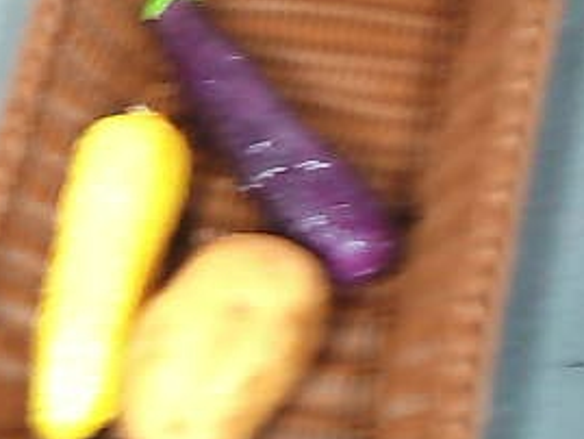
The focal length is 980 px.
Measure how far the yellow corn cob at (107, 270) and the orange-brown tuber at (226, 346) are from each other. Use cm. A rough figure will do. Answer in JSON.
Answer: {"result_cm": 6}
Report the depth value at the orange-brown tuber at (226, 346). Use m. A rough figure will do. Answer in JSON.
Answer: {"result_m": 0.33}
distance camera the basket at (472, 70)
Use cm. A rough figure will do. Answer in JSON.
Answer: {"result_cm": 40}
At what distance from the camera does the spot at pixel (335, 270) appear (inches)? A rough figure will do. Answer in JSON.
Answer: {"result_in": 14}
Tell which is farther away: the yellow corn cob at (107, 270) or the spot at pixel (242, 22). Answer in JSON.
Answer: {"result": "spot at pixel (242, 22)"}
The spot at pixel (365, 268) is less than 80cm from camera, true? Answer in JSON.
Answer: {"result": true}
